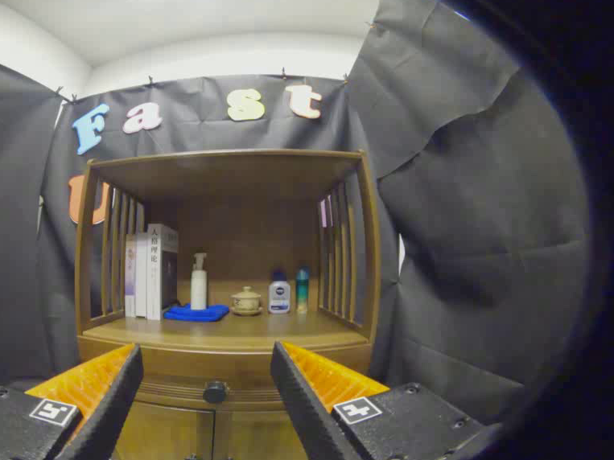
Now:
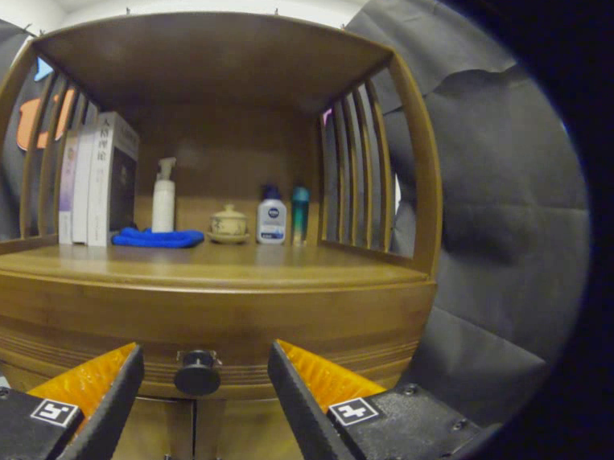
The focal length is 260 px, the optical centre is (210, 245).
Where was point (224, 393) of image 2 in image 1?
[231, 408]
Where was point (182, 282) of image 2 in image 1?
[208, 350]
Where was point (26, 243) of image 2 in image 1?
[106, 318]
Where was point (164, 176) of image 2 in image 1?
[198, 267]
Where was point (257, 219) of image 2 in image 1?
[267, 296]
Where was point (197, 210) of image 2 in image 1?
[224, 289]
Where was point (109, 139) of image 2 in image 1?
[158, 245]
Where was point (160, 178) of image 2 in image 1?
[196, 269]
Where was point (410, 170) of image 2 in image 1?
[412, 230]
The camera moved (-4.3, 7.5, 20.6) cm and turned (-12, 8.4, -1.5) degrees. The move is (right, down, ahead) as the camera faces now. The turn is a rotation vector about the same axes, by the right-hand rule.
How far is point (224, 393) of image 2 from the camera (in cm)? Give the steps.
Match in image 1: (231, 408)
Lens distortion: too large to triangulate
Depth: about 21.2 cm
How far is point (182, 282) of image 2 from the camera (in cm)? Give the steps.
Match in image 1: (208, 350)
Lens distortion: too large to triangulate
Depth: about 21.4 cm
